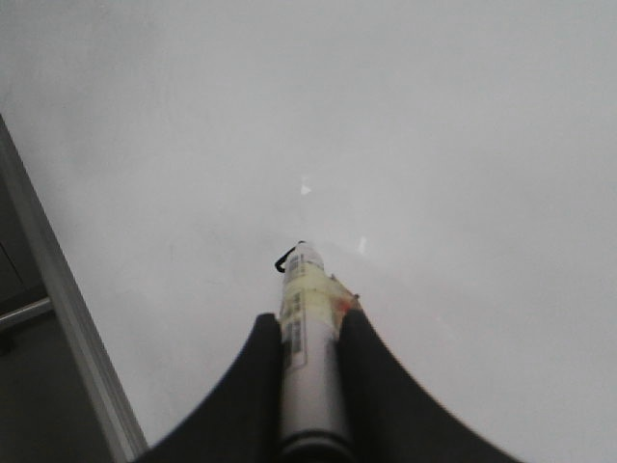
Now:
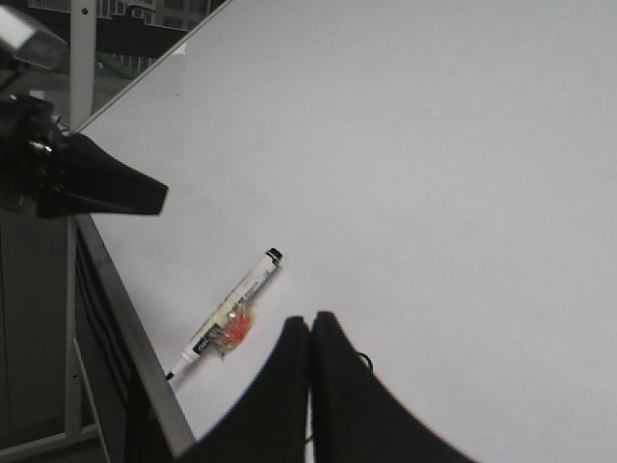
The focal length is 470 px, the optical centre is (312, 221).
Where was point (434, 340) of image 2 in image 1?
[472, 204]
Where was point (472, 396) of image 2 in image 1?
[550, 308]
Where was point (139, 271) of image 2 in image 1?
[26, 121]
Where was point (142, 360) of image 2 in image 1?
[42, 251]
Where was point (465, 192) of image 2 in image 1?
out of view
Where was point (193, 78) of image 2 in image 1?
out of view
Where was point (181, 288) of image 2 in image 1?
[79, 142]
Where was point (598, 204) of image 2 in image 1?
out of view
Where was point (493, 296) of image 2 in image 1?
[592, 110]
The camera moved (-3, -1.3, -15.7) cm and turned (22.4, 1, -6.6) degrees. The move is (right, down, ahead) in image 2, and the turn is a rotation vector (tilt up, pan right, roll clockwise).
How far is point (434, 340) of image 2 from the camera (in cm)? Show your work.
Same point in image 1: (472, 204)
Lens distortion: small
Corrected for the turn = (472, 204) rotated by (-22.4, -1, 6.6) degrees = (464, 414)
Shift in y = 414 - 340 = 74 px
Pixels from centre = 414 - 221 = 193 px
Depth = (focal length * move down - pixels from centre * move ahead) / shift = (470 * (-1.3) - 193 * (-15.7)) / 74 = (-611 - (-3030.1)) / 74 = 2419.1 / 74 = 32.7 cm
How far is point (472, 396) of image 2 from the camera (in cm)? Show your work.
Same point in image 1: (550, 308)
Lens distortion: small
Corrected for the turn = (550, 308) rotated by (-22.4, -1, 6.6) degrees = (557, 556)
Shift in y = 556 - 396 = 160 px
Pixels from centre = 556 - 221 = 335 px
Depth = (focal length * move down - pixels from centre * move ahead) / shift = (470 * (-1.3) - 335 * (-15.7)) / 160 = (-611 - (-5259.5)) / 160 = 4648.5 / 160 = 29.1 cm
